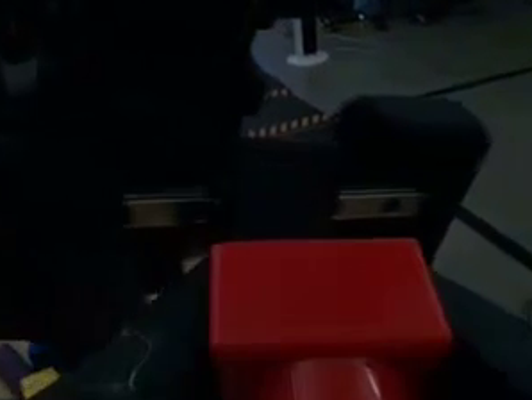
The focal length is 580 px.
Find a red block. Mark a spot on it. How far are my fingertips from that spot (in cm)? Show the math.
Where the fingertips would meet: at (313, 282), depth ~ 10.9 cm
Red block: at (332, 336), depth ~ 7.3 cm
Forward = object depth - fingertip depth = 7.3 - 10.9 = -3.6 cm
Right of the fingertips ~ -0.1 cm
Down from the fingertips ~ 0.1 cm
Distance = sqrt(forward**2 + right**2 + down**2) = sqrt((-3.6)**2 + (-0.1)**2 + 0.1**2) = 3.6 cm
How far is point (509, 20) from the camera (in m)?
4.529
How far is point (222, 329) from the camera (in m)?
0.074
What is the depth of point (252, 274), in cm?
8.1
